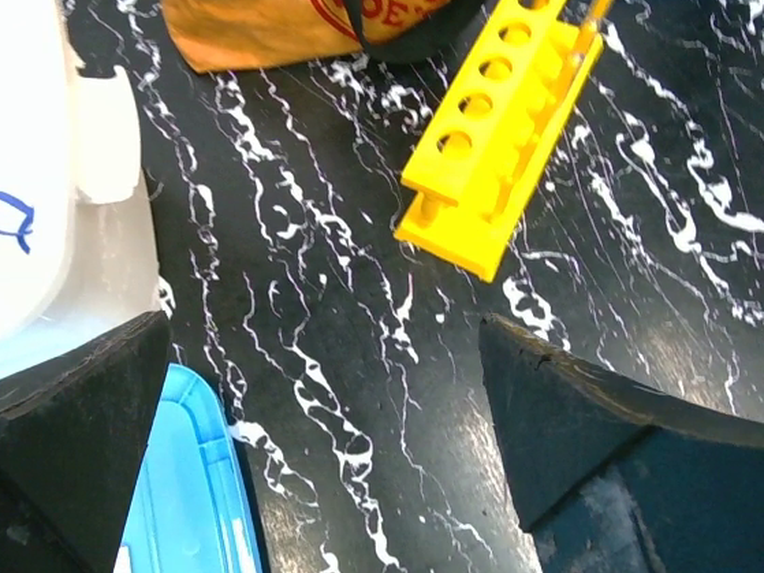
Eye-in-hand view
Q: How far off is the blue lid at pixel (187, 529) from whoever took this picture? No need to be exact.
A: 0.34 metres
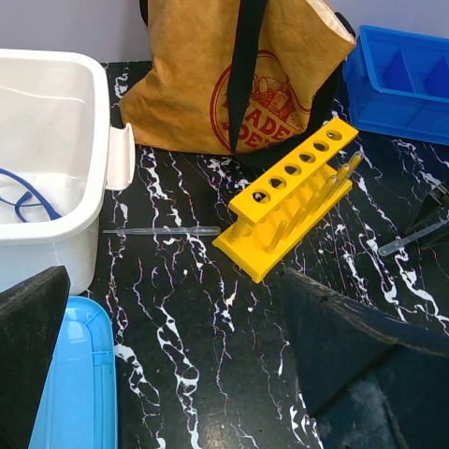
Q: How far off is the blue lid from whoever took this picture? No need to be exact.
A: 0.35 metres
